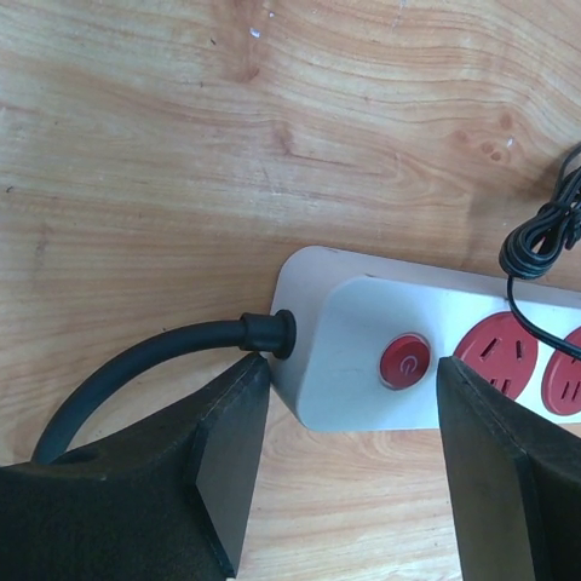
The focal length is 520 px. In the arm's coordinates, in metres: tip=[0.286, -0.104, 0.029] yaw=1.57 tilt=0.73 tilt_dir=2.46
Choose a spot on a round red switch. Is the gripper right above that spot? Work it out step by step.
Round red switch: at (406, 356)
Going straight down, the gripper lands at: (354, 360)
Gap right in the picture ≈ 0.011 m
Gap up in the picture ≈ 0.002 m
Picture right, in the arm's axes = (cos(yaw), sin(yaw)) = (cos(1.57), sin(1.57)) = (0.001, 1.000)
Picture up, in the arm's axes = (-sin(yaw), cos(yaw)) = (-1.000, 0.001)
Move = gap right * picture right + gap up * picture up = 0.011 * (0.001, 1.000) + 0.002 * (-1.000, 0.001) = (-0.002, 0.011) m
Target = tip + move = (0.286, -0.104) + (-0.002, 0.011) = (0.284, -0.093) m
Distance to move = sqrt((-0.002)^2 + 0.011^2) = 0.011 m
Lined up (within 0.02 m)? 0.011 < 0.02, so yes
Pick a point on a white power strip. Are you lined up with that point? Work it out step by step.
White power strip: at (370, 303)
Going straight down, the gripper lands at: (354, 360)
Gap right in the picture ≈ 0.000 m
Gap up in the picture ≈ 0.020 m
Picture right, in the arm's axes = (cos(yaw), sin(yaw)) = (cos(1.57), sin(1.57)) = (0.001, 1.000)
Picture up, in the arm's axes = (-sin(yaw), cos(yaw)) = (-1.000, 0.001)
Move = gap right * picture right + gap up * picture up = 0.000 * (0.001, 1.000) + 0.020 * (-1.000, 0.001) = (-0.020, 0.000) m
Target = tip + move = (0.286, -0.104) + (-0.020, 0.000) = (0.266, -0.104) m
Distance to move = sqrt((-0.020)^2 + 0.000^2) = 0.02000 m
Lined up (within 0.02 m)? 0.02000 >= 0.02, so no
